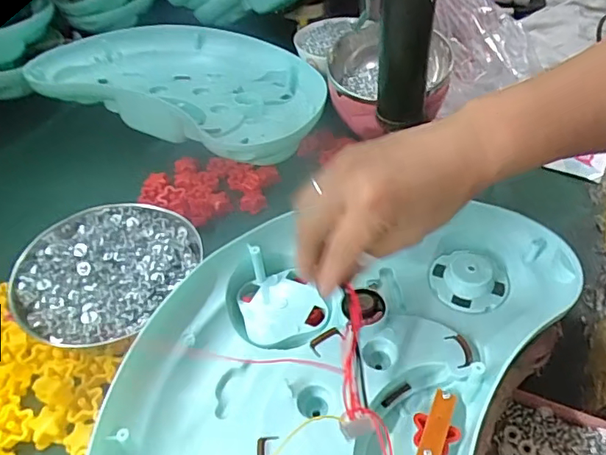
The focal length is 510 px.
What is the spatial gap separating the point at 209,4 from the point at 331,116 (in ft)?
0.966

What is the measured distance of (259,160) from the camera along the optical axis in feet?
1.492

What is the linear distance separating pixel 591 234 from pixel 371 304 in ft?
0.789

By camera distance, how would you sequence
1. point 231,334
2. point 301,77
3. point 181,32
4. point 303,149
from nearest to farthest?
point 231,334
point 303,149
point 301,77
point 181,32

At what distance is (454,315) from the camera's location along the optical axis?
1.105ft

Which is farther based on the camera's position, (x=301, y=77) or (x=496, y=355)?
(x=301, y=77)

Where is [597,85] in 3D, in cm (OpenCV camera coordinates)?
(17.0, -8.2, 29.2)

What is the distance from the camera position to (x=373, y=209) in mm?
265

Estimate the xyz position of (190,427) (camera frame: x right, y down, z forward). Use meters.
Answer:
(-0.064, 0.114, 0.288)

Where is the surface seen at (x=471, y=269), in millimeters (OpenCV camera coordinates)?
(115, 28, 346)

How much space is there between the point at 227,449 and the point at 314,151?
1.034 feet

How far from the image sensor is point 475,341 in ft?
1.035

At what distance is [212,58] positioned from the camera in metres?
0.644

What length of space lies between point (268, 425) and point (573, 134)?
241 mm

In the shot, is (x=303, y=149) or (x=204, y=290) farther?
(x=303, y=149)

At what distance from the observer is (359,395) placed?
0.272 m

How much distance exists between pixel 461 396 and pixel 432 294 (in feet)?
0.236

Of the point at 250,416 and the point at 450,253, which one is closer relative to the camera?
the point at 250,416

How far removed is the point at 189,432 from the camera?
285mm

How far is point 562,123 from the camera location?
0.947 feet

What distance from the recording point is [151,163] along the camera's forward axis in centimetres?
56.0

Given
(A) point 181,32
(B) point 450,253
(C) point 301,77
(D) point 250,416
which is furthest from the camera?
(A) point 181,32

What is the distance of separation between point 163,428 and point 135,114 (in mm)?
355
